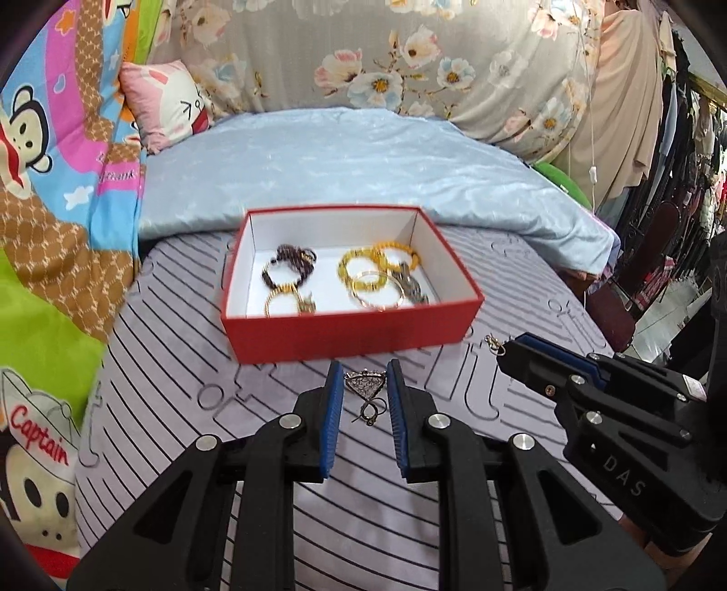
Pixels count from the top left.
### Could you estimate how far the surface at [156, 215] is from the camera?
(A) 342 mm
(B) 200 mm
(C) 1002 mm
(D) 586 mm
A

### Could you estimate how far the surface at [257, 318] is from the camera?
(A) 198 mm
(B) 64 mm
(C) 113 mm
(D) 37 mm
A

### Could you estimate how far the surface at [329, 141] is from the camera?
(A) 676 mm
(B) 320 mm
(C) 151 mm
A

### Could you estimate how far the surface at [150, 188] is from the camera?
(A) 207 mm
(B) 412 mm
(C) 53 mm
(D) 104 mm
B

### Could you estimate how far the surface at [246, 74] is from the camera?
(A) 504 mm
(B) 733 mm
B

